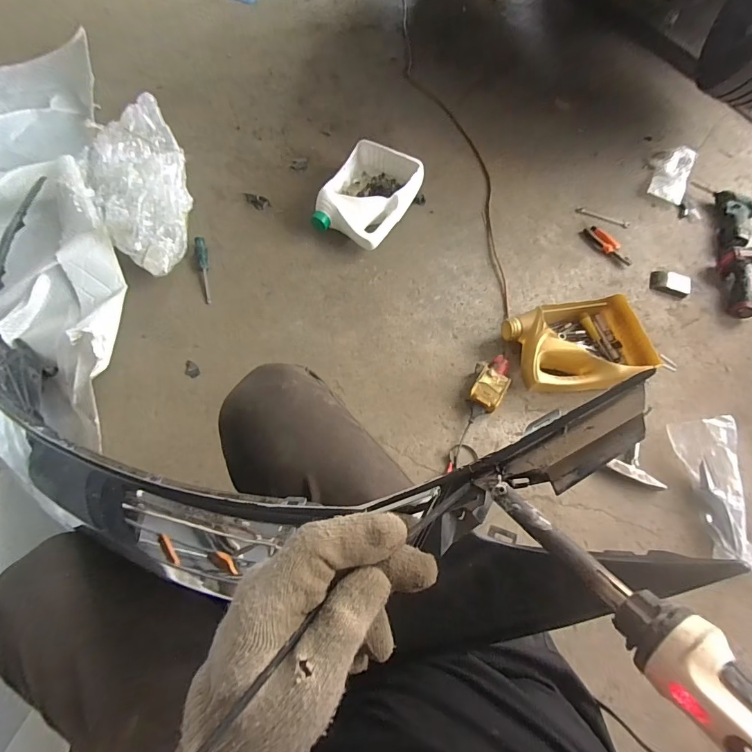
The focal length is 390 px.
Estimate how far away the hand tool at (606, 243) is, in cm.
108.9
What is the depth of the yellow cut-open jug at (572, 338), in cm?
89.5
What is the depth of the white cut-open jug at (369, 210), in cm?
106.4
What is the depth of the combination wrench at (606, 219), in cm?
115.2
